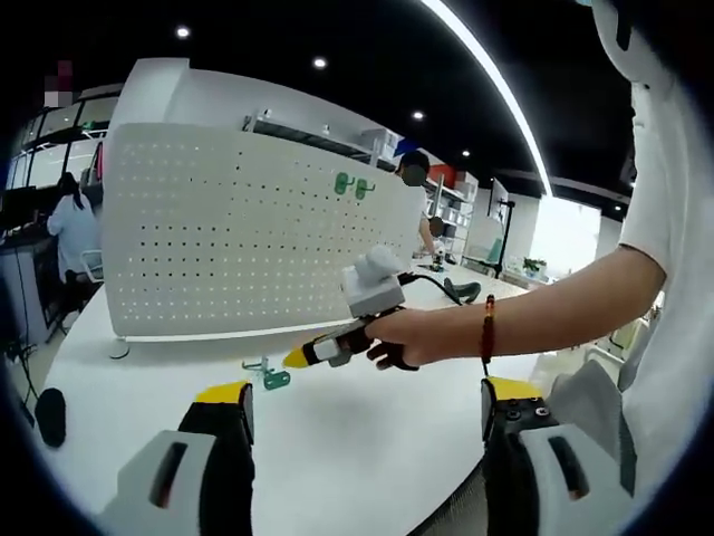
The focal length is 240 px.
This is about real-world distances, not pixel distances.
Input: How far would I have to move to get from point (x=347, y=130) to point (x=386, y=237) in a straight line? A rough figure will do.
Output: 3.1 meters
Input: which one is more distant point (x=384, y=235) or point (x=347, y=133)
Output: point (x=347, y=133)
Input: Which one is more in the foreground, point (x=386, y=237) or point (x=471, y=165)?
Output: point (x=386, y=237)
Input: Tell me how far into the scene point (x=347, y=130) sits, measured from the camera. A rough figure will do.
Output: 3.0 meters
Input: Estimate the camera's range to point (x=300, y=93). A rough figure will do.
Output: 2.4 meters
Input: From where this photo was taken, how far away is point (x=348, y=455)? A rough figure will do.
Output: 0.2 meters
